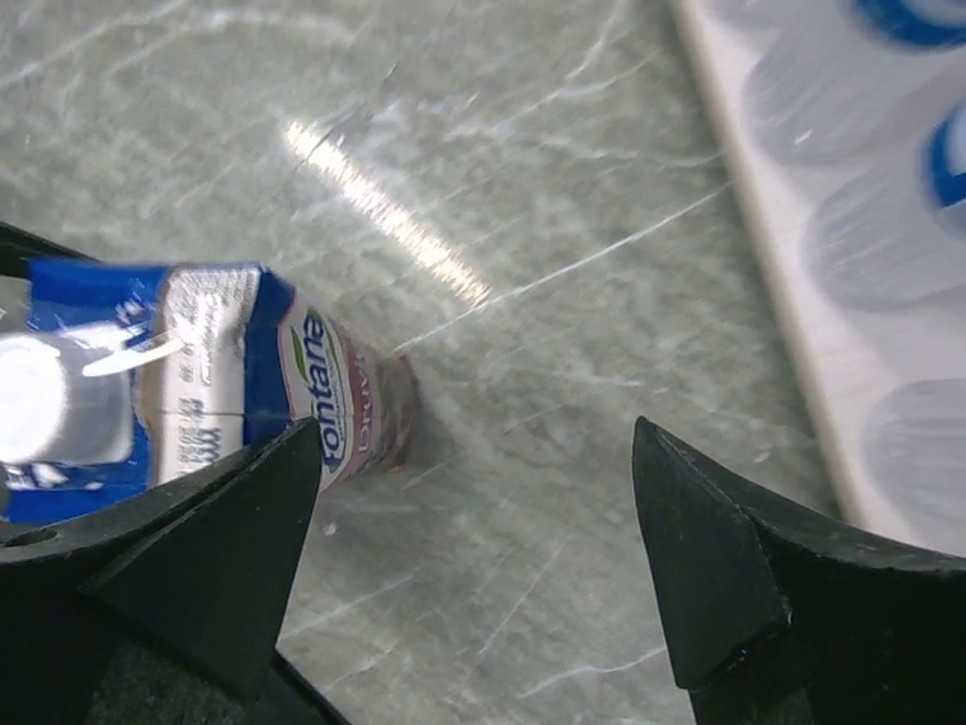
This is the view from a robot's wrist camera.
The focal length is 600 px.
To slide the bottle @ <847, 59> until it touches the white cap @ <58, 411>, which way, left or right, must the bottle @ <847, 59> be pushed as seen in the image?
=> Left.
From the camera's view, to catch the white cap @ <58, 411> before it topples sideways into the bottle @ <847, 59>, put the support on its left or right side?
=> Right.
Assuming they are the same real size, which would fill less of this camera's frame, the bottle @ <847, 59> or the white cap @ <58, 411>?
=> The bottle.
